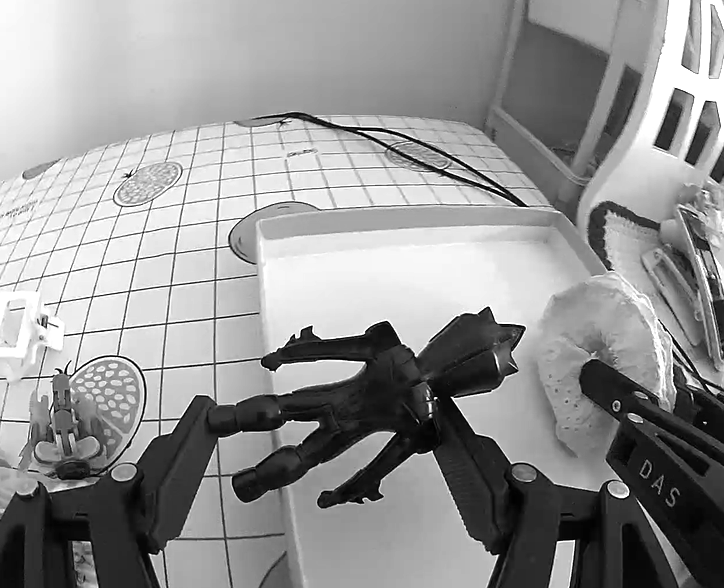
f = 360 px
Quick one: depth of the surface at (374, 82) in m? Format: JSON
{"estimate_m": 0.431}
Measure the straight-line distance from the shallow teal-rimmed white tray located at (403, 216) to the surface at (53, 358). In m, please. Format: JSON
{"estimate_m": 0.238}
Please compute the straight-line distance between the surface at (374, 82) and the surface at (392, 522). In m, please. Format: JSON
{"estimate_m": 0.492}
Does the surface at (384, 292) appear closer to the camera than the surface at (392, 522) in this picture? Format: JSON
{"estimate": false}
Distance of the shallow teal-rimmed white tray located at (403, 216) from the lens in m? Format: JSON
{"estimate_m": 0.222}
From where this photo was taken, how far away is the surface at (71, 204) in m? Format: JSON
{"estimate_m": 0.243}
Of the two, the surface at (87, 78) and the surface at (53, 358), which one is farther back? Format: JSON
{"estimate": "surface at (87, 78)"}
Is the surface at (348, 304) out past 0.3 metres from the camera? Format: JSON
{"estimate": false}
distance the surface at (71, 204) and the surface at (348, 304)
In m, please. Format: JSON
{"estimate_m": 0.281}
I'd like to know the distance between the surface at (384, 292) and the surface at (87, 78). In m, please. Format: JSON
{"estimate_m": 0.472}
